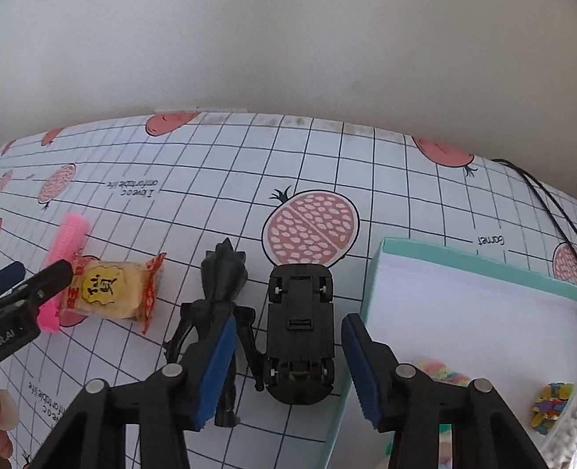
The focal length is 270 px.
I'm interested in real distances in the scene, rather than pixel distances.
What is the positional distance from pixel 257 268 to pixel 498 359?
6.93 inches

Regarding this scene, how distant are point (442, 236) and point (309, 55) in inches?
9.40

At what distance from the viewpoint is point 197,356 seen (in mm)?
78

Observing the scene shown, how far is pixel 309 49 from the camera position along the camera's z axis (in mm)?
255

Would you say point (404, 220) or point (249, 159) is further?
point (249, 159)

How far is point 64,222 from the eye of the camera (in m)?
0.18

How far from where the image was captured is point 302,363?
0.12 metres

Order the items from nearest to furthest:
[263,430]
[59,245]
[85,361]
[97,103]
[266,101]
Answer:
1. [263,430]
2. [85,361]
3. [59,245]
4. [266,101]
5. [97,103]

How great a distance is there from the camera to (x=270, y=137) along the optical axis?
23.9 cm

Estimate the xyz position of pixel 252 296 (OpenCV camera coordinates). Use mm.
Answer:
(-23, 39, 166)

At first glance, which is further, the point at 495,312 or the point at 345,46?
the point at 345,46

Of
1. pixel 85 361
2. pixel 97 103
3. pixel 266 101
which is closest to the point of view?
pixel 85 361

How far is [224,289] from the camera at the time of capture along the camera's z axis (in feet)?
0.48

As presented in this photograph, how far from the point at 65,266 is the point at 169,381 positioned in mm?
141

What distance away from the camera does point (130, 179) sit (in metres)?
0.23

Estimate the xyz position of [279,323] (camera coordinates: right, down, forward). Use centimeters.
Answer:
(-0.5, 4.5, 13.3)

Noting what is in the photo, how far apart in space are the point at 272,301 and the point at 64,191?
29.0 centimetres

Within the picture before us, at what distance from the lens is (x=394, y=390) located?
0.06m

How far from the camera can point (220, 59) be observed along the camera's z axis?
28.5cm

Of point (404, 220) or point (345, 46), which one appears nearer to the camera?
point (404, 220)

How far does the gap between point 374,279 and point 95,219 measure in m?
0.24

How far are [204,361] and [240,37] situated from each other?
1.078ft

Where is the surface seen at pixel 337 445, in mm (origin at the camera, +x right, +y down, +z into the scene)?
(27, 114, 114)
